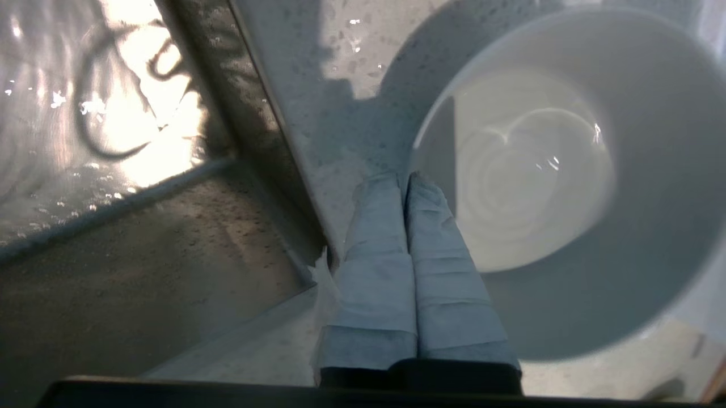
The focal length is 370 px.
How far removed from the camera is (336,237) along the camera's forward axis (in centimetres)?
16.8

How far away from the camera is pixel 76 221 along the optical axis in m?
0.310

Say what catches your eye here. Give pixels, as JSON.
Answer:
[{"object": "counter", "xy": [317, 85]}, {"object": "greyish-white dish", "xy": [539, 170]}]

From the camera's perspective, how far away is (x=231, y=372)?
172 mm
